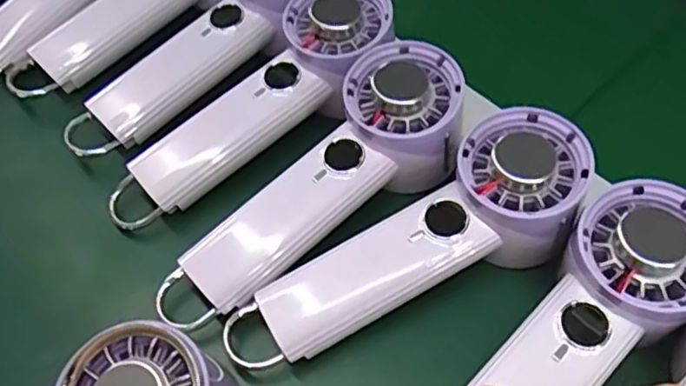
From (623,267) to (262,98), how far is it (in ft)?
0.680

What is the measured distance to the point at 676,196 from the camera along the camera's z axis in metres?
0.292

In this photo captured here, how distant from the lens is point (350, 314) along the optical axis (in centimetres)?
30.1

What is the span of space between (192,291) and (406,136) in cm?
14.0

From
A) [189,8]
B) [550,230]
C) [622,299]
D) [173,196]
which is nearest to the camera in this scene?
[622,299]

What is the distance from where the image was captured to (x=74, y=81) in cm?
39.9

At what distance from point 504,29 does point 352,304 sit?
2.892ft

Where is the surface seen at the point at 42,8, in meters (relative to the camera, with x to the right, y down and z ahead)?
(-0.197, -0.121, 0.417)

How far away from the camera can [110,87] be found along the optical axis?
38.0cm

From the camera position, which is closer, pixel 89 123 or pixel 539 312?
pixel 539 312

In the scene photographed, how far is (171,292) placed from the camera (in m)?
0.327

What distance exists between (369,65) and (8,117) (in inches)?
9.73

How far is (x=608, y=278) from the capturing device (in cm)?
28.4

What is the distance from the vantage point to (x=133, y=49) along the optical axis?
1.358 feet

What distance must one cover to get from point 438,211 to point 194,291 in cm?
13.6

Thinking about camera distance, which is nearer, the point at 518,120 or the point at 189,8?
the point at 518,120

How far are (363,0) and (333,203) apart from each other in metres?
0.128

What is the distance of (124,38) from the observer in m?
0.414

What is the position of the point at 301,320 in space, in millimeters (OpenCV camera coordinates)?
(-19, 60, 300)

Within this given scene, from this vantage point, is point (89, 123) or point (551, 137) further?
point (89, 123)

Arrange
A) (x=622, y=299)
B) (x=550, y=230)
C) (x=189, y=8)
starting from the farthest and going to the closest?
1. (x=189, y=8)
2. (x=550, y=230)
3. (x=622, y=299)

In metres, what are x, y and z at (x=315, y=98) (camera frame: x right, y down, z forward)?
(-0.016, -0.055, 0.372)

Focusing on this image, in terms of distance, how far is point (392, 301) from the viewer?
30.8cm
